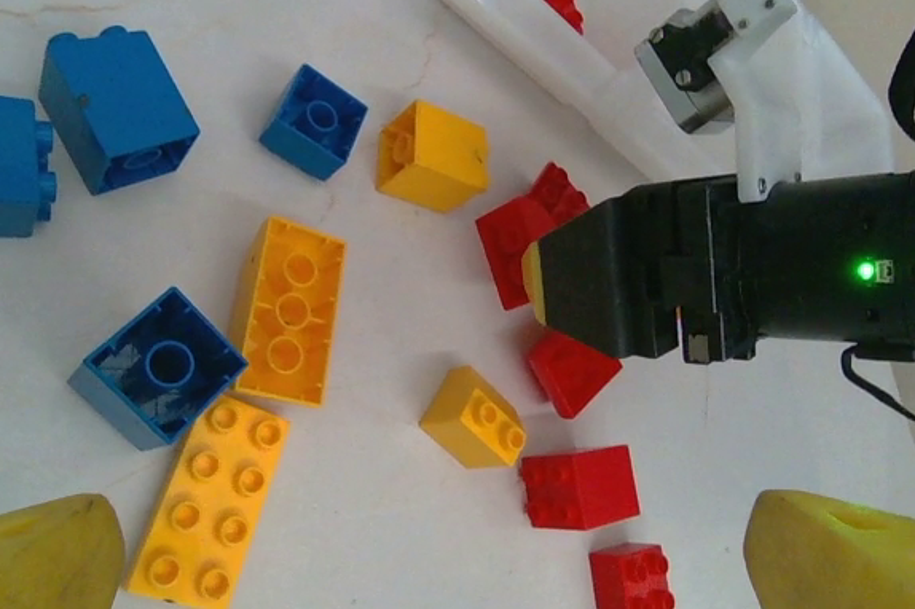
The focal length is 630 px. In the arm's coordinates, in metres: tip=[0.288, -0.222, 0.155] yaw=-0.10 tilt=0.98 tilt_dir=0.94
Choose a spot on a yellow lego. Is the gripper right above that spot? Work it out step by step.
Yellow lego: at (188, 563)
Spot straight below the gripper: (184, 525)
Error right in the picture ≈ 0.003 m
Error up in the picture ≈ -0.011 m
Picture right, in the arm's axes = (cos(yaw), sin(yaw)) = (cos(-0.10), sin(-0.10)) = (0.995, -0.100)
Picture up, in the arm's axes = (-sin(yaw), cos(yaw)) = (0.100, 0.995)
Move = error right · picture right + error up · picture up = 0.003 · (0.995, -0.100) + (-0.011) · (0.100, 0.995) = (0.002, -0.011) m
New position = tip + move = (0.288, -0.222) + (0.002, -0.011) = (0.290, -0.233) m
Length of the move = √(0.002² + (-0.011)²) = 0.011 m
Lined up (within 0.02 m)? 0.011 < 0.02, so yes
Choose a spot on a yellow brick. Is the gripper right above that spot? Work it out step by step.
Yellow brick: at (469, 420)
Spot straight below the gripper: (184, 525)
Error right in the picture ≈ 0.098 m
Error up in the picture ≈ 0.038 m
Picture right, in the arm's axes = (cos(yaw), sin(yaw)) = (cos(-0.10), sin(-0.10)) = (0.995, -0.100)
Picture up, in the arm's axes = (-sin(yaw), cos(yaw)) = (0.100, 0.995)
Move = error right · picture right + error up · picture up = 0.098 · (0.995, -0.100) + 0.038 · (0.100, 0.995) = (0.101, 0.028) m
New position = tip + move = (0.288, -0.222) + (0.101, 0.028) = (0.389, -0.194) m
Length of the move = √(0.101² + 0.028²) = 0.105 m
Lined up (within 0.02 m)? 0.105 ≥ 0.02, so no
